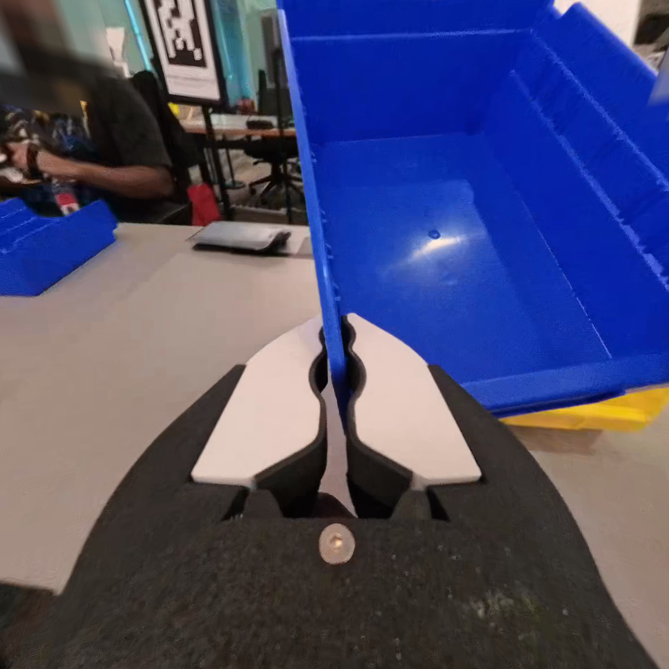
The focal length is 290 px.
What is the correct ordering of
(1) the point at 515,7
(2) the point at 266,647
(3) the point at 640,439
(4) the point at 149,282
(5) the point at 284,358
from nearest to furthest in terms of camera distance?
(2) the point at 266,647 < (5) the point at 284,358 < (1) the point at 515,7 < (3) the point at 640,439 < (4) the point at 149,282

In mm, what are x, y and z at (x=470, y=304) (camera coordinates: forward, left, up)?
(219, -102, 22)

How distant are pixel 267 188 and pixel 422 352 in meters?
3.149

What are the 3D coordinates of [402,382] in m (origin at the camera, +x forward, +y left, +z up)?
(0.087, -0.020, -0.015)

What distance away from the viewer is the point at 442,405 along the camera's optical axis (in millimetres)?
79

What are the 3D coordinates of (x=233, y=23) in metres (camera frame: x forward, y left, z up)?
(3.691, 1.230, 3.779)

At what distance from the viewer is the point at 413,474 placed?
0.206 ft

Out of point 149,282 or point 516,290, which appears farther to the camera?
point 149,282

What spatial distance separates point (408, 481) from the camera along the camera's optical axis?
0.063 meters

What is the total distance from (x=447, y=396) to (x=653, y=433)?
1.457 ft

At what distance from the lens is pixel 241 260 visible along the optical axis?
0.658 m

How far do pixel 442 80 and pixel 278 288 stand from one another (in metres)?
0.397

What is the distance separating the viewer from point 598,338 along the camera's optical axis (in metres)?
0.205

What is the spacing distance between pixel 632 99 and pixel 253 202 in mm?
3182

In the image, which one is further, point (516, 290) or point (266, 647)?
point (516, 290)

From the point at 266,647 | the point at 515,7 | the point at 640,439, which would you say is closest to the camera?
the point at 266,647

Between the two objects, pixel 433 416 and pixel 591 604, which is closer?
pixel 591 604

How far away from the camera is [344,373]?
0.344ft

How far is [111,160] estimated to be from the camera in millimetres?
989

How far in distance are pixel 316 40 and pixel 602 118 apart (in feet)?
0.684

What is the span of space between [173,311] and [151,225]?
1.604ft

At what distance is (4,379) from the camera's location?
431 mm

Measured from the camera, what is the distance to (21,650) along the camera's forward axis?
673 mm
